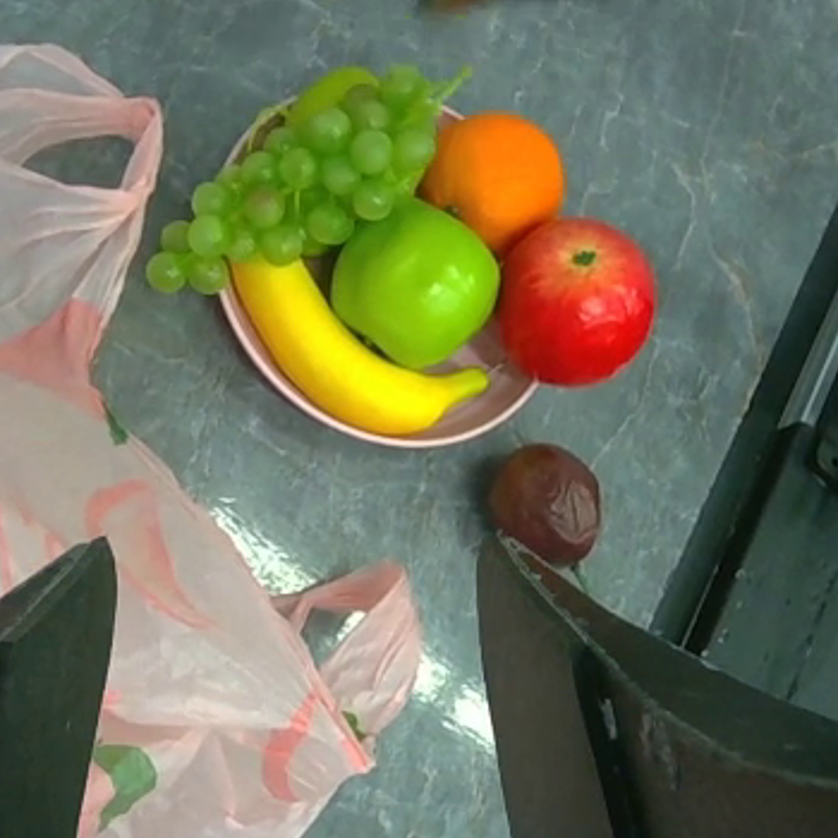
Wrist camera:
If the banana near (x=355, y=386) and the red apple near (x=580, y=290) traded places, would the banana near (x=355, y=386) end up to the right or left of the red apple near (x=580, y=290)?
A: right B: left
Answer:
A: right
After the wrist spins the camera half a turn around its viewing axis, where would the banana near (x=355, y=386) be relative to the red apple near (x=580, y=290): left or right?
A: left B: right
Answer:
B: right
